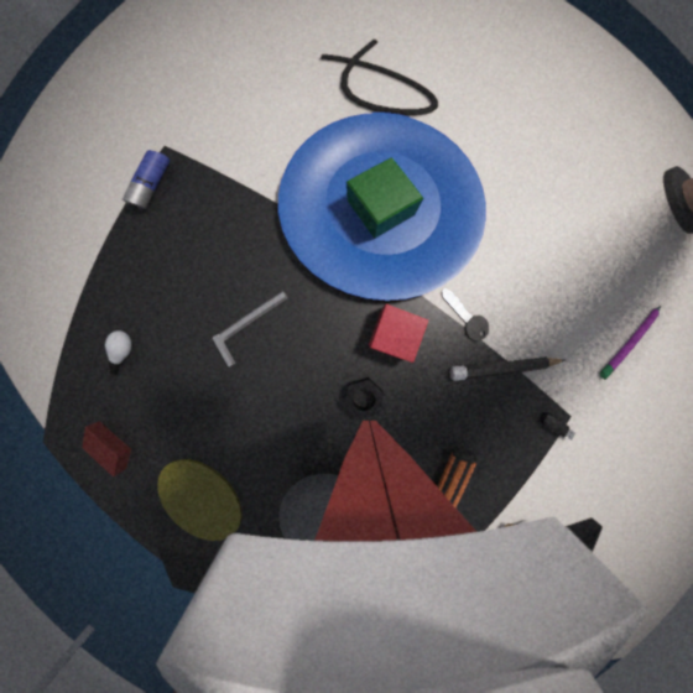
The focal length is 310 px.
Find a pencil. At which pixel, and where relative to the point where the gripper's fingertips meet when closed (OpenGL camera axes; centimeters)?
(503,368), offset (10.6, 2.7, -5.9)

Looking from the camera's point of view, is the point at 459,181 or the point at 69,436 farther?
the point at 69,436

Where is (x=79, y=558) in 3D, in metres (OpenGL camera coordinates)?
(-1.654, -1.316, -1.063)

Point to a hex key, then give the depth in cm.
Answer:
(244,323), 21.9 cm

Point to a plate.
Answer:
(405,246)

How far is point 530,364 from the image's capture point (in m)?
0.210

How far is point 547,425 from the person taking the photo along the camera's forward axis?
0.695ft

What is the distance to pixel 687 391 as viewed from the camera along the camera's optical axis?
0.702ft

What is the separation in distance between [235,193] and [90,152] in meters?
0.229

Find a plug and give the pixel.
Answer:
(557, 426)

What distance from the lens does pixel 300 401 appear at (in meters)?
0.228

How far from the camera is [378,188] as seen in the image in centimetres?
17.6

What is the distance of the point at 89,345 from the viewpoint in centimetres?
23.2

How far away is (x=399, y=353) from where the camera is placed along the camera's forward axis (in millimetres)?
194

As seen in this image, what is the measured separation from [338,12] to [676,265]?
486 mm

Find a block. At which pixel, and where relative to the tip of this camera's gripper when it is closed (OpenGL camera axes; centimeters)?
(399, 333), offset (2.2, 5.1, -4.0)

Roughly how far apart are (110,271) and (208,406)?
16.3cm

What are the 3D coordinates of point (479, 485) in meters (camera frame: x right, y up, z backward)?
(0.114, -0.119, -0.228)

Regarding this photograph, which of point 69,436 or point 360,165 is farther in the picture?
point 69,436

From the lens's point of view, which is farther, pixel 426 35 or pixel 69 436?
pixel 69 436

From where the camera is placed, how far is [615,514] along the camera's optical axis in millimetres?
227

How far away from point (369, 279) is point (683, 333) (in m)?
0.391

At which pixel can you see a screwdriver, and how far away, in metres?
(457, 474), 0.207 metres
